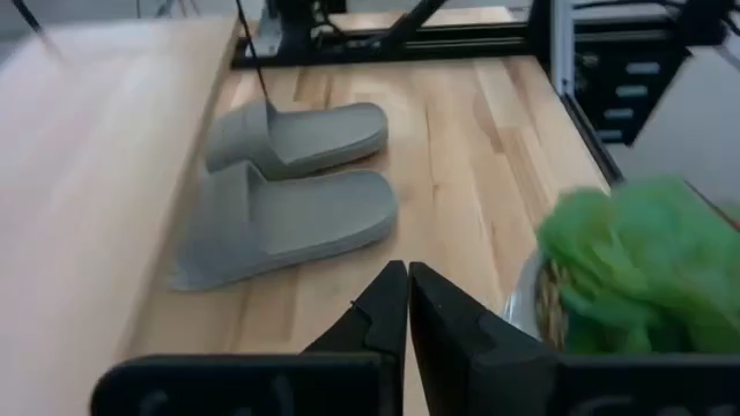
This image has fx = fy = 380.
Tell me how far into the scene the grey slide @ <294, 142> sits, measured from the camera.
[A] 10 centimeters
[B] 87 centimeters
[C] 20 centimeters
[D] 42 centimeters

D

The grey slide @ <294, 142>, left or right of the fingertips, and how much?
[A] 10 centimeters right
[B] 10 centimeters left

B

